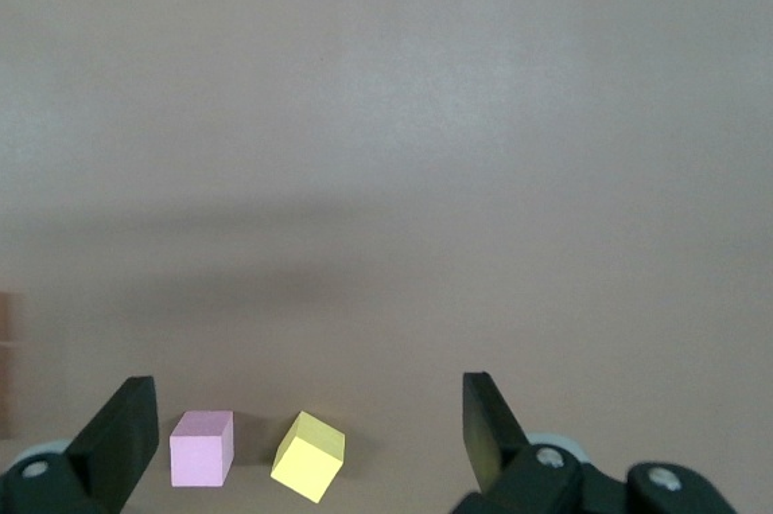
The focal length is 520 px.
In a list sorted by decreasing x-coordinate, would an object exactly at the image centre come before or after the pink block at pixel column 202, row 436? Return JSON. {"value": "before"}
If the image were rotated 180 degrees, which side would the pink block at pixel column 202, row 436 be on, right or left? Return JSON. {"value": "right"}
